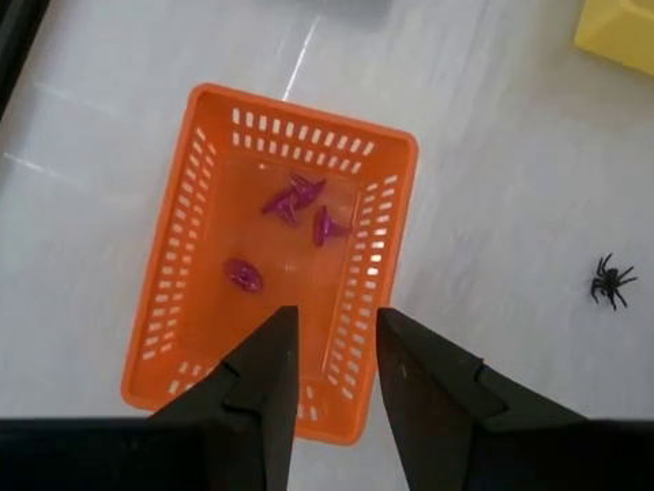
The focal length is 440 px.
Give the lateral move that would center the gripper on the black spider at (609, 281).
=> 189 mm to the right, roughly.
In order to align with the orange basket at (269, 259), should the arm translate left or right?
=> Left, that's it.
Please estimate how far the black spider at (609, 281) lies ahead of the gripper tips along its pointing axis.
=> Roughly 162 mm ahead of the tips.
Is the orange basket at (269, 259) still farther away than 300 mm along the line the tool tip is pointing? True or false?
=> false
